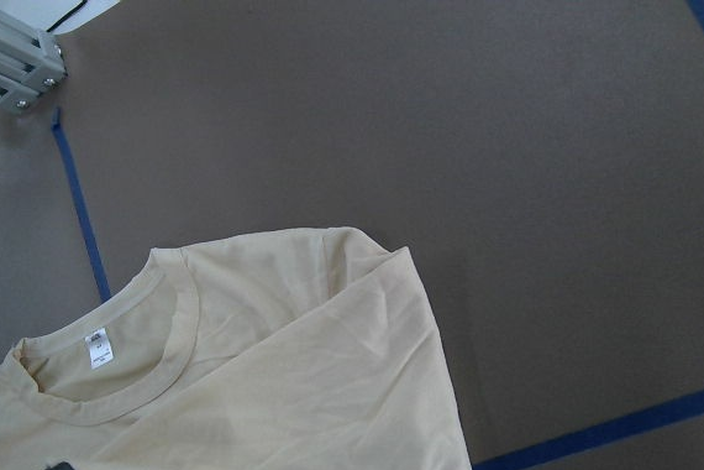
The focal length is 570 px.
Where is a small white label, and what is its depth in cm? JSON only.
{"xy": [100, 351], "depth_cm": 41.8}
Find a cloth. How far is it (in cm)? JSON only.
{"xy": [266, 433], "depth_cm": 34.6}
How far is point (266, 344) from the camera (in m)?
0.35
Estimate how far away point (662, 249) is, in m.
0.27
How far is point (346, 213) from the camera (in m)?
0.34
